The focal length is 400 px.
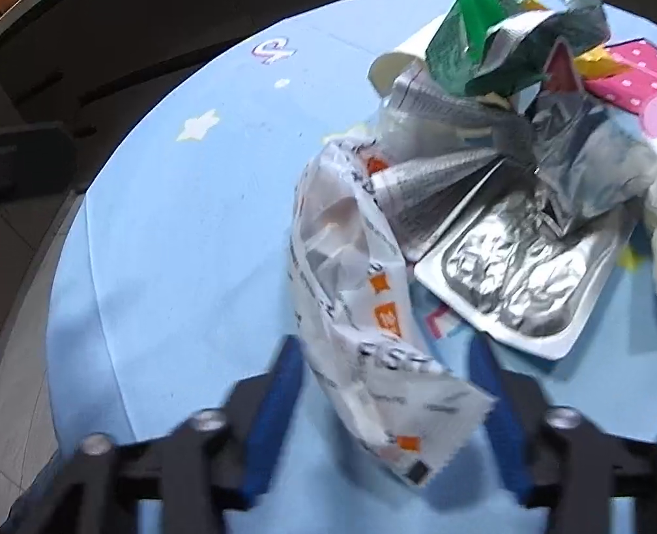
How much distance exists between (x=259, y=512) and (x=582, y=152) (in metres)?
0.177

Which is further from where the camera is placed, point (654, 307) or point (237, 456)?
point (654, 307)

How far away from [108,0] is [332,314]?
3.618 feet

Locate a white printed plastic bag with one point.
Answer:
[367, 328]

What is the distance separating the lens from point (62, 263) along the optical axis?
0.245 meters

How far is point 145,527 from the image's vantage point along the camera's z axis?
0.429ft

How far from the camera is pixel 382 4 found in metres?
0.352

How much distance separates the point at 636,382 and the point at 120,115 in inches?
52.67

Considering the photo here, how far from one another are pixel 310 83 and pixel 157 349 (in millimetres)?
216

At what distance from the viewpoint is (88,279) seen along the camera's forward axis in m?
0.223

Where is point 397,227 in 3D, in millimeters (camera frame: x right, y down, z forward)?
(28, -16, 160)

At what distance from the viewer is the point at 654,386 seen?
10.7 cm

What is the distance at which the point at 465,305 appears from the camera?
14.5 centimetres

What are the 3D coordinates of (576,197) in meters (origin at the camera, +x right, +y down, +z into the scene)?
(0.095, -0.026, 0.132)

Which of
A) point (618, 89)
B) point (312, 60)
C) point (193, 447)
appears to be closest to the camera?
point (193, 447)

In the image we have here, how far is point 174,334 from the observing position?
183 mm

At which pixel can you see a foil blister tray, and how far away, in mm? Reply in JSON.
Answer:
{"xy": [524, 279], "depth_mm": 137}

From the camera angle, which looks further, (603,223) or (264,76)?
(264,76)

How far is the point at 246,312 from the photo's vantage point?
179 millimetres
